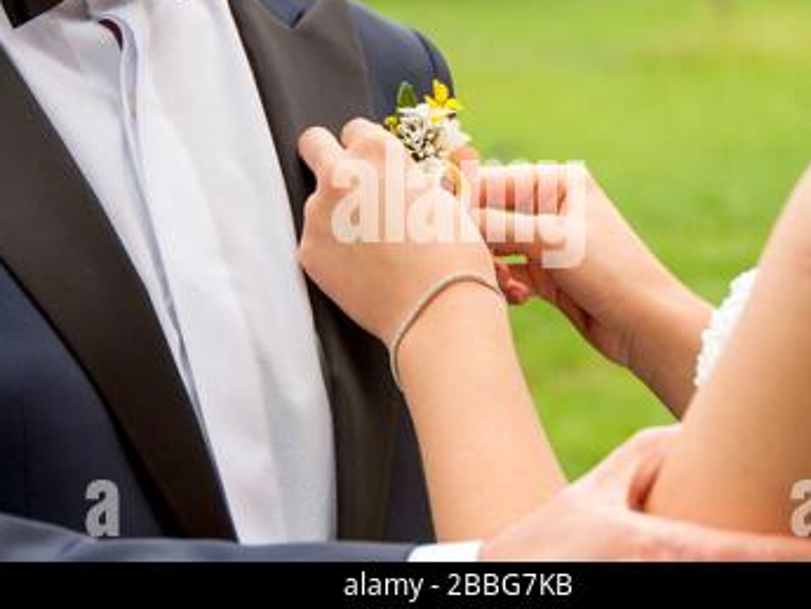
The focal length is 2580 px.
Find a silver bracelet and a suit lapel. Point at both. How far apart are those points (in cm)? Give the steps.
Silver bracelet: at (426, 304), depth ≈ 129.5 cm
Suit lapel: at (295, 104), depth ≈ 143.3 cm
Gap in the image plane ≈ 13.1 cm
Depth gap = 143.3 - 129.5 = 13.8 cm
Distance = √(gap in the image plane² + depth gap²) = √(13.1² + 13.8²) = 19.0 cm
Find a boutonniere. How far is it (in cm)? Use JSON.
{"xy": [429, 128], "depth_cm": 141.5}
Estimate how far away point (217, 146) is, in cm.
140.9
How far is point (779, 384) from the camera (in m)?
1.107
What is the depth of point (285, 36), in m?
1.468
